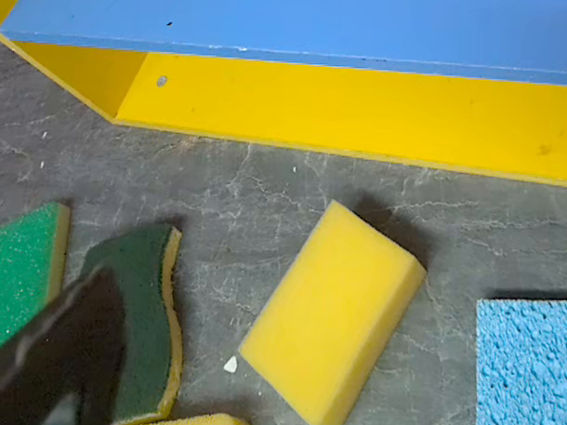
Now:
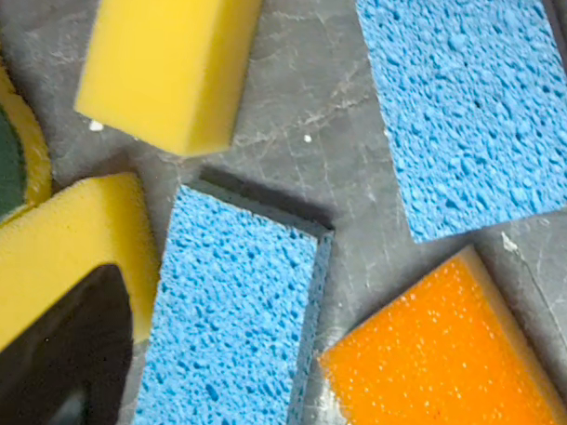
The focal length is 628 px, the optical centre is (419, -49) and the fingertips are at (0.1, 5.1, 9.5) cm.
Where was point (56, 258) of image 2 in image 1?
out of view
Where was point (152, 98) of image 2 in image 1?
[304, 370]
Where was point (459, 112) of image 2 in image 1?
out of view
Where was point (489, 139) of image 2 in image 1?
out of view
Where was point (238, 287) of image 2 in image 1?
out of view
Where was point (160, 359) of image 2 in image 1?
out of view
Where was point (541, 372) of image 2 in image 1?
out of view
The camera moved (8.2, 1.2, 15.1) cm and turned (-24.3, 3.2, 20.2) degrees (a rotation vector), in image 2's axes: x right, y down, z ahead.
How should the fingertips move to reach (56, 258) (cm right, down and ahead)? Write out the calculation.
In image 1: out of view, so can't triangulate
Depth ≈ 28.9 cm
Right of the camera ≈ -16.7 cm
Down from the camera ≈ 13.2 cm
From the fingertips = (right, down, depth) − fingertips = (-16.7, 13.2, 28.9) − (0.1, 5.1, 9.5) = (-16.8, 8.1, 19.4) cm
Would closing now pinch that exact spot? no
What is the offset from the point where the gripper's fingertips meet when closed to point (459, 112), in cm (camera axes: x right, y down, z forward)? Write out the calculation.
In image 1: out of view, so can't triangulate
Depth ≈ 24.0 cm
Right of the camera ≈ 1.5 cm
Down from the camera ≈ 5.7 cm
From the fingertips = (right, down, depth) − fingertips = (1.5, 5.7, 24.0) − (0.1, 5.1, 9.5) = (1.4, 0.6, 14.5) cm
Would closing now pinch that exact spot? no
